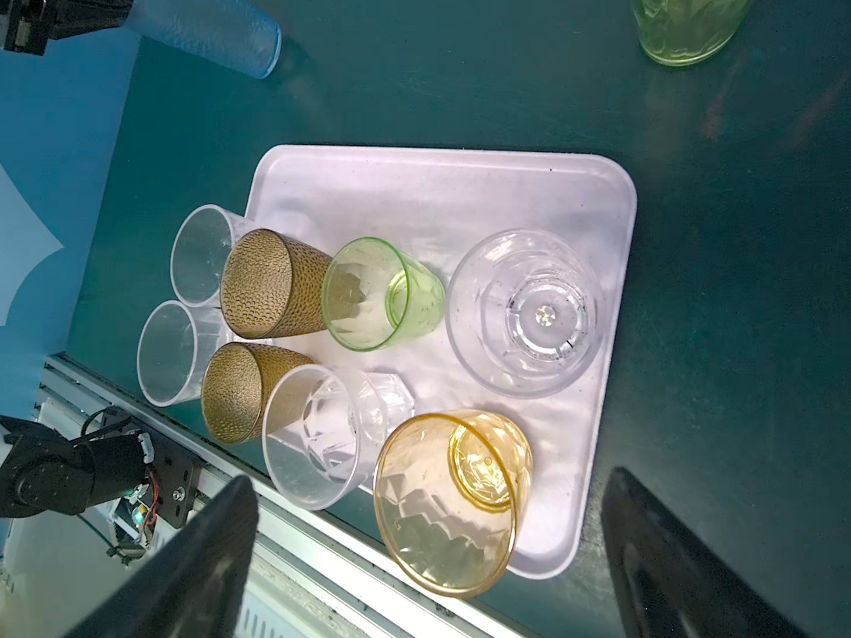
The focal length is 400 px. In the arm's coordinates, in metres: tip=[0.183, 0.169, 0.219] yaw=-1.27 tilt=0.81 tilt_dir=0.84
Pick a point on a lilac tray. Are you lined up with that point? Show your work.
Lilac tray: at (434, 188)
Going straight down, the gripper lands at: (557, 403)
Error right in the image ≈ -0.091 m
Error up in the image ≈ 0.165 m
Image right, in the arm's axes = (cos(yaw), sin(yaw)) = (cos(-1.27), sin(-1.27)) = (0.296, -0.955)
Image up, in the arm's axes = (-sin(yaw), cos(yaw)) = (0.955, 0.296)
Move = error right * image right + error up * image up = -0.091 * (0.296, -0.955) + 0.165 * (0.955, 0.296) = (0.131, 0.136) m
New position = tip + move = (0.183, 0.169) + (0.131, 0.136) = (0.314, 0.305) m
Distance to move = sqrt(0.131^2 + 0.136^2) = 0.189 m
Lined up (within 0.02 m)? 0.189 >= 0.02, so no
